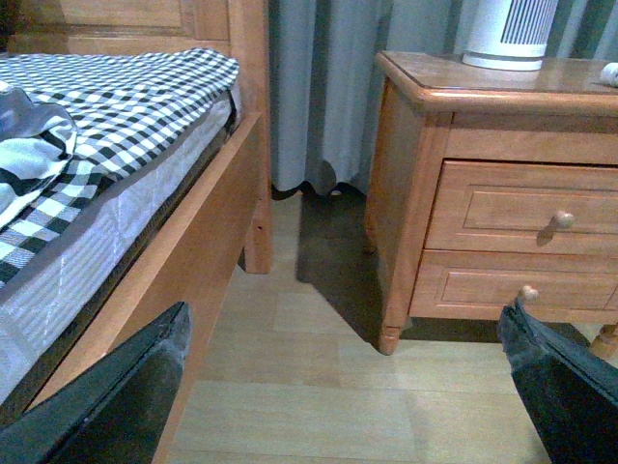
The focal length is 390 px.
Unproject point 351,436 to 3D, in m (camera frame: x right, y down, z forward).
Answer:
(0.066, 0.303, 0.584)

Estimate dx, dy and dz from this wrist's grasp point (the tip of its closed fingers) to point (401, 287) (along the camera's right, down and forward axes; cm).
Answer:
(14.4, 6.1, 53.4)

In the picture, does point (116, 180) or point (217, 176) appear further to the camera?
point (217, 176)

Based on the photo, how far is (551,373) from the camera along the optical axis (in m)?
0.082

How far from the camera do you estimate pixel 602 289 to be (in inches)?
24.55

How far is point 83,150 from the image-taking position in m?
0.276

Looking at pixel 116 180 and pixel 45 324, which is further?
pixel 116 180

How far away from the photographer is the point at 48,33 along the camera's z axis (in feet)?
2.255

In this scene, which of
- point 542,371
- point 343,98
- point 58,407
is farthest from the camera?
point 343,98

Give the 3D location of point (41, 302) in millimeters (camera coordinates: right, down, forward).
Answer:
(-145, 35, 207)

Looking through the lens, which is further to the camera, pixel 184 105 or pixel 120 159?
pixel 184 105

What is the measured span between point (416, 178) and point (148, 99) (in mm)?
348

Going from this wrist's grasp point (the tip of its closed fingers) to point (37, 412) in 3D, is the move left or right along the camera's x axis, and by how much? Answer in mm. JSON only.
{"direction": "left", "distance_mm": 54}

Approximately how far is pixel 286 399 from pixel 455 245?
36.8 cm

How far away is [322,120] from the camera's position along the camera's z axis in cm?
107.4

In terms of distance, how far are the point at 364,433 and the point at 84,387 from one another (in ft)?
1.974

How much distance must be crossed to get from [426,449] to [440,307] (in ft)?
0.727

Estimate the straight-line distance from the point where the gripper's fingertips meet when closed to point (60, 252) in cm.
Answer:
19.4

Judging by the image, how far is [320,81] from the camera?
103.3 centimetres

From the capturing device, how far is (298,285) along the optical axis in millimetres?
872

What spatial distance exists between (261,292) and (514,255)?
1.639 ft

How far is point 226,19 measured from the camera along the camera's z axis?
660 mm

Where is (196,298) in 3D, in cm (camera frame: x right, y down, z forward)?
(-11.6, 6.3, 39.9)

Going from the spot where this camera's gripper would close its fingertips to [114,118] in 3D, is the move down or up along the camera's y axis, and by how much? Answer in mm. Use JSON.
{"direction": "up", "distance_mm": 129}

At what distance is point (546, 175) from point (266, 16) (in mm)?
523

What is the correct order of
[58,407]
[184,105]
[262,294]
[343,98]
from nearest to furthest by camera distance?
[58,407] → [184,105] → [262,294] → [343,98]

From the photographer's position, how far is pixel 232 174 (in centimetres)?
52.7
